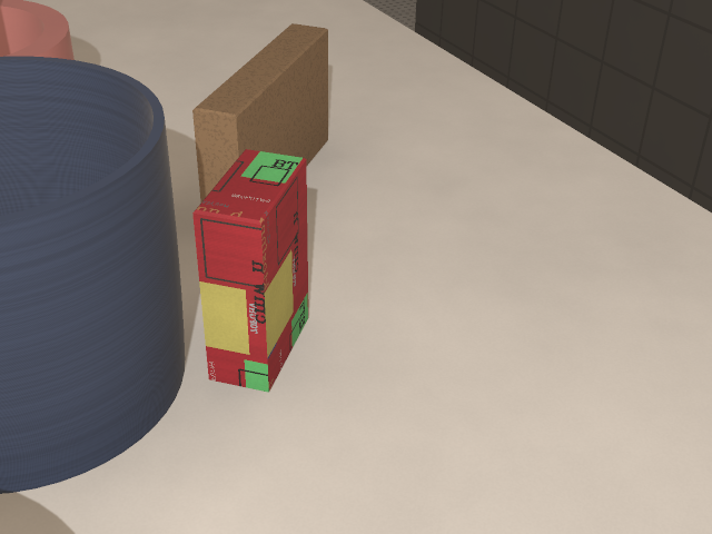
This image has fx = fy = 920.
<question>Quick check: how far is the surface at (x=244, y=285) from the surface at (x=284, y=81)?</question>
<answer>12.5 cm</answer>
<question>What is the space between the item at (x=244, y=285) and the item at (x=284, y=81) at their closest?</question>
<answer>4.1 cm</answer>
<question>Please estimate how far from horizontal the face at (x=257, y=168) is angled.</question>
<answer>0 degrees</answer>
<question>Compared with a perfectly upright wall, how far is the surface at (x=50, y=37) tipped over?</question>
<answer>90 degrees</answer>
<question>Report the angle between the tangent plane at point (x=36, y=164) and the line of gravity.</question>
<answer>1 degree</answer>
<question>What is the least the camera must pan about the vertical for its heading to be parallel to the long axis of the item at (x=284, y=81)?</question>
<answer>18 degrees</answer>
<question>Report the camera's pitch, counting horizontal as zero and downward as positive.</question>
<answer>35 degrees</answer>
